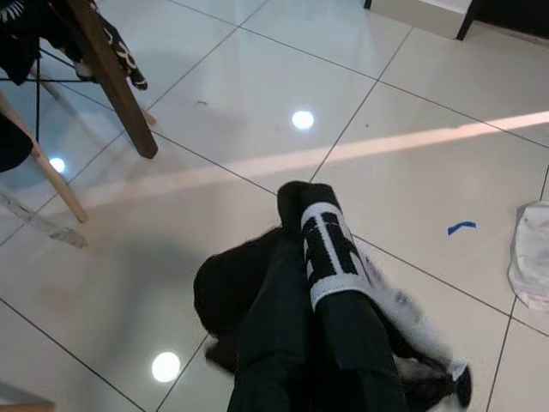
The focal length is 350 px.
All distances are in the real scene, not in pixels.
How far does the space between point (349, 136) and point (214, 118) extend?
0.409m

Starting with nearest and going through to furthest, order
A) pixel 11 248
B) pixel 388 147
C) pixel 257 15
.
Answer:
pixel 11 248
pixel 388 147
pixel 257 15

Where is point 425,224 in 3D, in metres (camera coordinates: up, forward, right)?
(-0.050, 0.898, 0.380)

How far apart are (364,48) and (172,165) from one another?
0.788 meters

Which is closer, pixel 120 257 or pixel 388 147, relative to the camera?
pixel 120 257

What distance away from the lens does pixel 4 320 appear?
76.3 cm

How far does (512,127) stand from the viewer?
106.2 cm

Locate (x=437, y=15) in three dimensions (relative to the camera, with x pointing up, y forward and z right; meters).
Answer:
(0.672, 1.229, 0.566)

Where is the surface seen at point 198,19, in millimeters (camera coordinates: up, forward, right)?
(692, 1285, -299)

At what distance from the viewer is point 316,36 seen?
1249 mm

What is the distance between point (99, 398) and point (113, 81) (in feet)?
2.165

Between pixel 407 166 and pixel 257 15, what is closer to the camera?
pixel 407 166

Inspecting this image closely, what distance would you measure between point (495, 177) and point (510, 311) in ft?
1.234

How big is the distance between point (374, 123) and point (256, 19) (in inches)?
24.70

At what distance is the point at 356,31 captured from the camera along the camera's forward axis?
126.6cm

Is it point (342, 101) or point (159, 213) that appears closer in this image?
point (159, 213)

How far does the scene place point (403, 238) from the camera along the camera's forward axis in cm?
87.7

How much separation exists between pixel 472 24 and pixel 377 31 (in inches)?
14.58

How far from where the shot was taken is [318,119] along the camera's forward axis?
1057 millimetres

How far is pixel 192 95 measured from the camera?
1.095 metres

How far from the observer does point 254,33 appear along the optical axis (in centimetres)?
125.0

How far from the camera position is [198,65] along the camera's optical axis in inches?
45.71

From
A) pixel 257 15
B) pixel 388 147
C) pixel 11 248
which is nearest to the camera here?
pixel 11 248
